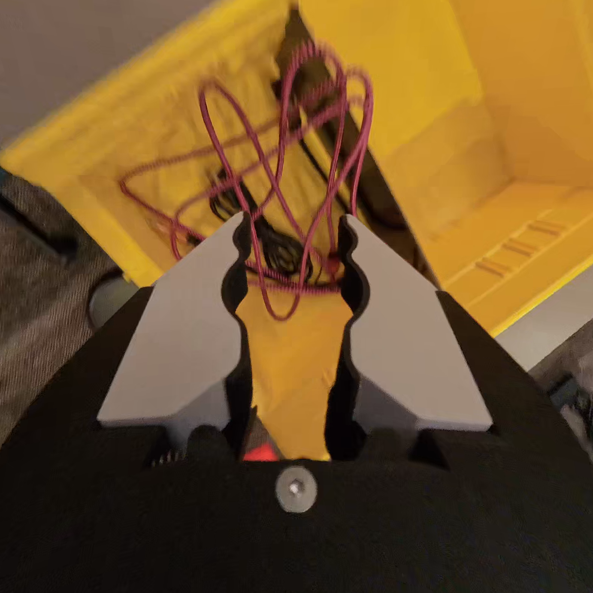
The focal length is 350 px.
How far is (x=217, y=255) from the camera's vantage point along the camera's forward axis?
10.4 cm

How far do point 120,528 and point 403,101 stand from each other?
279 mm

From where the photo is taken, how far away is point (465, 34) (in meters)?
0.228

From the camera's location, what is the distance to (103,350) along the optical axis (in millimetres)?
77

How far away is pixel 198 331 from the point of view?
0.082 meters

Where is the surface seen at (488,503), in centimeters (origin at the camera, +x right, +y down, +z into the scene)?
(2.7, 2.8, 5.3)

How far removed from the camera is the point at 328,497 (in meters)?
0.053

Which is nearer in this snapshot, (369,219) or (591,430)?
(369,219)

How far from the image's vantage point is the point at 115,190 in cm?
20.8

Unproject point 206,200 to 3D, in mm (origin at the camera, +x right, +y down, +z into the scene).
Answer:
(-64, -70, 237)

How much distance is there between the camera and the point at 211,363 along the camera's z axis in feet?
0.246

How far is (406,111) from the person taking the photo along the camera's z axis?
0.244 m

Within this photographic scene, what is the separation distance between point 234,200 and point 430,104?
0.541 ft

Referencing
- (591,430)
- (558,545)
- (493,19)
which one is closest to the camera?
(558,545)

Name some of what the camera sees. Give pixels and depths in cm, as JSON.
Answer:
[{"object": "yellow bin", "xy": [551, 63], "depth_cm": 19.9}]

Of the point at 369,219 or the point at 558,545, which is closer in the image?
the point at 558,545

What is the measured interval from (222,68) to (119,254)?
0.381 feet

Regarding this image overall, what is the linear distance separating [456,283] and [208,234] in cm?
18.2
